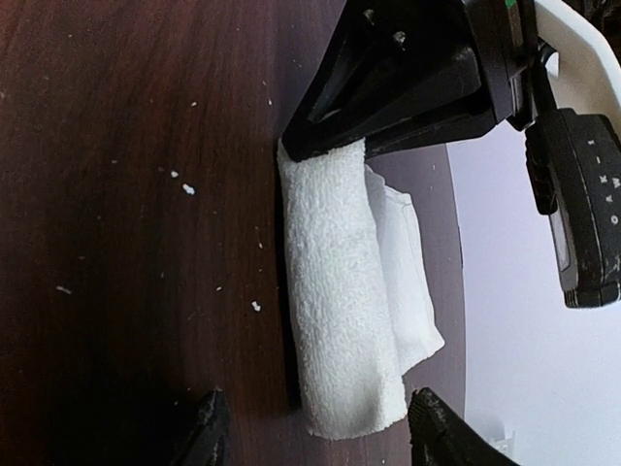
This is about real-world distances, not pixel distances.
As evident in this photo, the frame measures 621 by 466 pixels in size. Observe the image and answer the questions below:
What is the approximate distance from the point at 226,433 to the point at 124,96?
0.110m

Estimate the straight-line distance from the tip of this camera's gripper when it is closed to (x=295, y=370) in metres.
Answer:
0.045

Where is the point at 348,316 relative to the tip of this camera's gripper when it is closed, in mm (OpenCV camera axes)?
(10, -25, 21)

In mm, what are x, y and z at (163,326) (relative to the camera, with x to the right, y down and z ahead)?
(-45, 28, 88)

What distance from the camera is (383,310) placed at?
4.71 inches

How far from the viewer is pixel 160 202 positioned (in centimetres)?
9.3

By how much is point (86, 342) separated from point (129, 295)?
0.018m

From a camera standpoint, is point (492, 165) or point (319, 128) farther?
point (492, 165)

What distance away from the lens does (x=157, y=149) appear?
9.3 centimetres

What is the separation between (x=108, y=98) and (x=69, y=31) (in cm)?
2.6

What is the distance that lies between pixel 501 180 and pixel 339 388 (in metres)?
0.582

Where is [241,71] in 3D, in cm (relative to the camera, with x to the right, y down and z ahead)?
(-3.2, -6.9, 12.9)

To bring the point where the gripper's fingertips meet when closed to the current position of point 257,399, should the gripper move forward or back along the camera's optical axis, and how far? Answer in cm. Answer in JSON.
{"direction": "forward", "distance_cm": 2.2}

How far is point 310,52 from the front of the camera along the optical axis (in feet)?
0.600

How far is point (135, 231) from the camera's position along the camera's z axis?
8.4 centimetres

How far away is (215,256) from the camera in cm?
10.9

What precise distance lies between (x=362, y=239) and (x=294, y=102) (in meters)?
0.086

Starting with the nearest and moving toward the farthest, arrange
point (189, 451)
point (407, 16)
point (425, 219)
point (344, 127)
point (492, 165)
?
point (189, 451) → point (407, 16) → point (344, 127) → point (425, 219) → point (492, 165)

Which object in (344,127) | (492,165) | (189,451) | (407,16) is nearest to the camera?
(189,451)

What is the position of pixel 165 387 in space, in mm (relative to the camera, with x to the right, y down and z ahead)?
(-45, 47, 84)

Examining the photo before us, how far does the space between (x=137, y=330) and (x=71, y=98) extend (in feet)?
0.221

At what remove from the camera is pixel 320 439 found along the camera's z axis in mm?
144

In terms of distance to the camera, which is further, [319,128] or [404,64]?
[319,128]

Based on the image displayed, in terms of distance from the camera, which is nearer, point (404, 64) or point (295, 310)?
point (404, 64)

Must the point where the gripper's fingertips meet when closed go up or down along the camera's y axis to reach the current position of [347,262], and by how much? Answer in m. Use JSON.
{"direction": "up", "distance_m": 0.043}

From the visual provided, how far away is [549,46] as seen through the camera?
2.91 inches

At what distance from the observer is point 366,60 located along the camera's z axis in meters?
0.123
